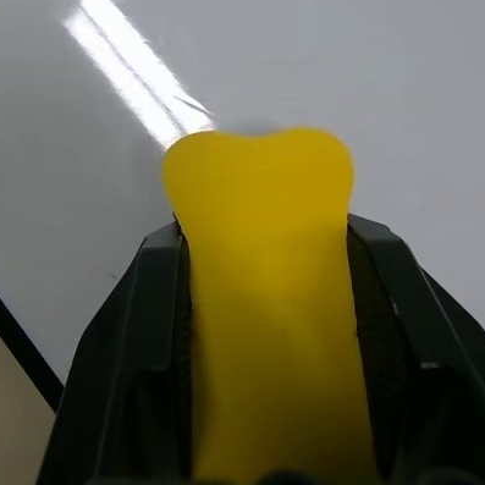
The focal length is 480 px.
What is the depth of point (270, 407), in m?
0.074
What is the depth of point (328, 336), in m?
0.078
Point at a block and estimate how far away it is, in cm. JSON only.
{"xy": [259, 266], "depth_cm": 8.3}
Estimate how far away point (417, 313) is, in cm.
6.7
